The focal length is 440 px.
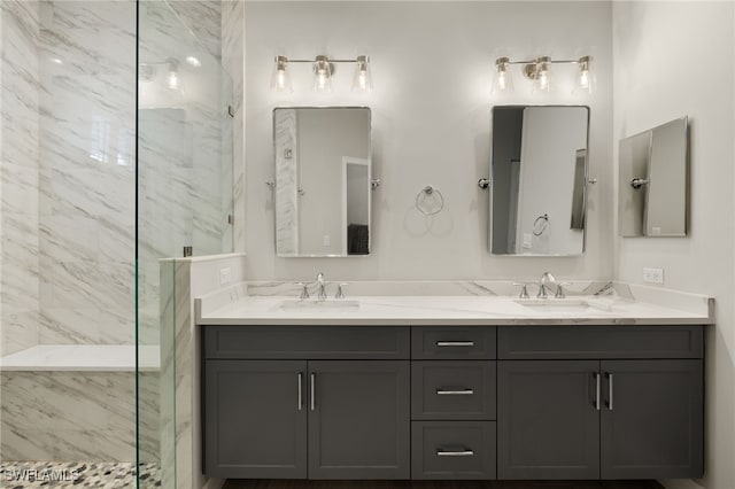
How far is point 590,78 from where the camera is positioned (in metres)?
2.43

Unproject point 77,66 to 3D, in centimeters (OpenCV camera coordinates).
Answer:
(-176, -109, 267)

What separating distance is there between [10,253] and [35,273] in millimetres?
180

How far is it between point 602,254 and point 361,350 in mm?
1584

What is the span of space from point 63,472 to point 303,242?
1.72m

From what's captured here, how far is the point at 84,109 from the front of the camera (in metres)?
2.65

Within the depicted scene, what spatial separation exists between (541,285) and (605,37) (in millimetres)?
1493

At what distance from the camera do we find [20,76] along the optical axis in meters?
2.52

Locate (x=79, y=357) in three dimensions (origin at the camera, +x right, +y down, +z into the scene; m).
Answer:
(-1.59, 0.63, 2.43)

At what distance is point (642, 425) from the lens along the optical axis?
1878 mm

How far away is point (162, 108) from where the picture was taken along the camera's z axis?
5.45ft

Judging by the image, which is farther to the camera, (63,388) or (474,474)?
(63,388)

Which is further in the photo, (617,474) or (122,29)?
(122,29)

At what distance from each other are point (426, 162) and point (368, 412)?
1.41 metres

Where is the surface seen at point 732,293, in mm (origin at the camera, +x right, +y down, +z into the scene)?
(1435, 192, 1727)

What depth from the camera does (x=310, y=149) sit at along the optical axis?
248cm

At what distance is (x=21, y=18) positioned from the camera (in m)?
2.53

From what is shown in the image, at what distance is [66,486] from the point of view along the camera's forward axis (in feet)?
7.10

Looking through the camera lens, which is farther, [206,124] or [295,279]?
[295,279]

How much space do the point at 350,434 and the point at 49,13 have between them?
3.01m

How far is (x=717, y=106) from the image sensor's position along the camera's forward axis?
1784 millimetres
